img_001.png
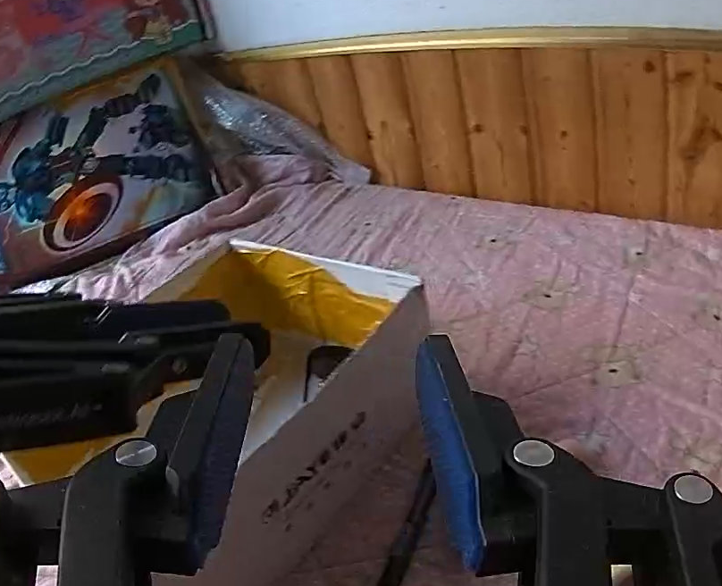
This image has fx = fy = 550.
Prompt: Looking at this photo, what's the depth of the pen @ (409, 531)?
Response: 36 cm

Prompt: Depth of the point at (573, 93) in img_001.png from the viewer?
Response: 59 cm

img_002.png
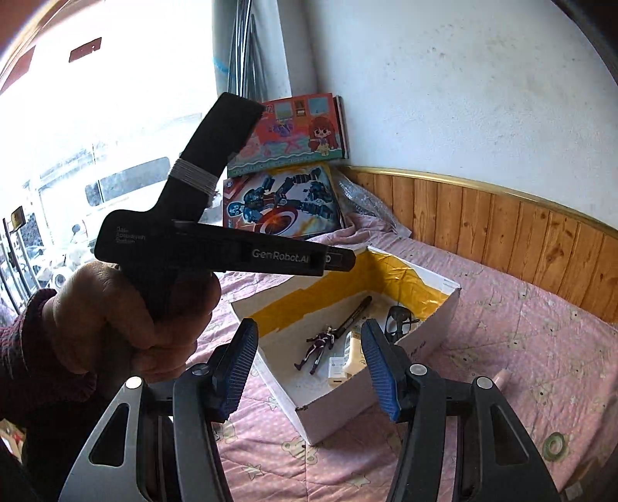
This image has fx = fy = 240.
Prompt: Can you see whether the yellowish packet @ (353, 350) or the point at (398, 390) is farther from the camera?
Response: the yellowish packet @ (353, 350)

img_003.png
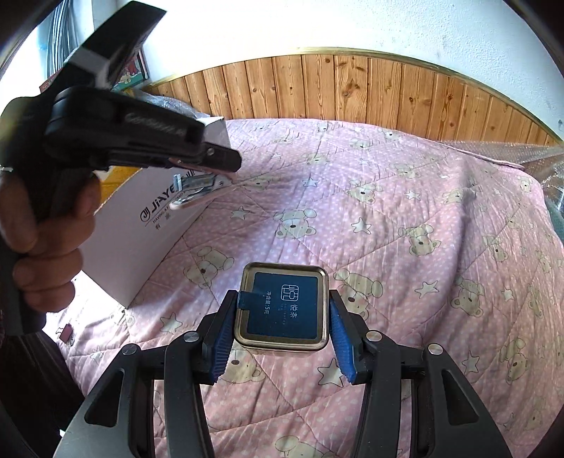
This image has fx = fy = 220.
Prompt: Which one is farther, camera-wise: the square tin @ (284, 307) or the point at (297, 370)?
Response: the point at (297, 370)

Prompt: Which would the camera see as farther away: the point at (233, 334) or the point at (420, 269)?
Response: the point at (420, 269)

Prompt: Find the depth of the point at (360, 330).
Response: 8 cm

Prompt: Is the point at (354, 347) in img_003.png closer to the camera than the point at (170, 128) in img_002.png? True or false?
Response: true

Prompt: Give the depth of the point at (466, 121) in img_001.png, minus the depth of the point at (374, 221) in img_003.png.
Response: 43 cm

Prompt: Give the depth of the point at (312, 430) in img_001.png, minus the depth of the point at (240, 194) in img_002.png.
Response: -55 cm

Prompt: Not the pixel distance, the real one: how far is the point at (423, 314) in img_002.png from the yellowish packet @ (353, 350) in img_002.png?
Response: 17 cm

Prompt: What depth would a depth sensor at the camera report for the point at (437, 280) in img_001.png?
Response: 62 cm

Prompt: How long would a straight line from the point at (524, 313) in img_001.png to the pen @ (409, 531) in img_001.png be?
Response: 27 cm

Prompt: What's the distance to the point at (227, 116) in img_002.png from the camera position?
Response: 10 cm

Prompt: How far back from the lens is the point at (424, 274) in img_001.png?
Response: 64 cm

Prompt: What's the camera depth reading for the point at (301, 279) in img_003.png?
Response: 11 cm

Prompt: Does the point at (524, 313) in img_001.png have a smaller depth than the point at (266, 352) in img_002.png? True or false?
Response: false

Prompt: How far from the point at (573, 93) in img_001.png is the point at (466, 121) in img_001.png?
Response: 16 cm

